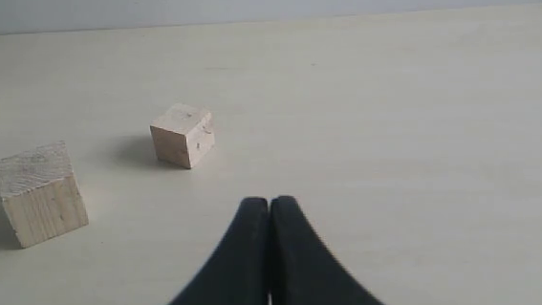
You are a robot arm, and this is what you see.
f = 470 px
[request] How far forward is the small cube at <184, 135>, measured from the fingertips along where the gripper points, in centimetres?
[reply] 26.4
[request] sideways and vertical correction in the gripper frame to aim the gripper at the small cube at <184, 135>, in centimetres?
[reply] 6.6 left and 9.3 down
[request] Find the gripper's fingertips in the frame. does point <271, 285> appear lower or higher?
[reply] lower
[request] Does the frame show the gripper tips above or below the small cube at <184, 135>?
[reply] below
